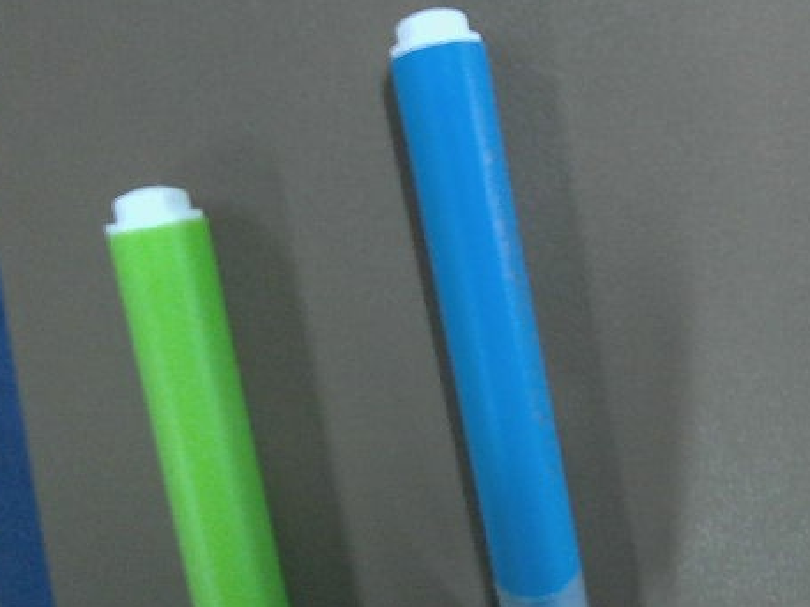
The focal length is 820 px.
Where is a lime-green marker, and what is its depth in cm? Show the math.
Position in the image: (209, 443)
Edge pixels: (156, 443), (247, 423)
Apparent span = sqrt((247 - 156)**2 + (443 - 423)**2) = 93 px
Real span ~ 1.5 cm
Distance = focal length * real span / apparent span = 820 * 1.5 / 93 = 13.2 cm
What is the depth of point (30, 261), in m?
0.143
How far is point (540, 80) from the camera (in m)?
0.144
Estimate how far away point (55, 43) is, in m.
0.141
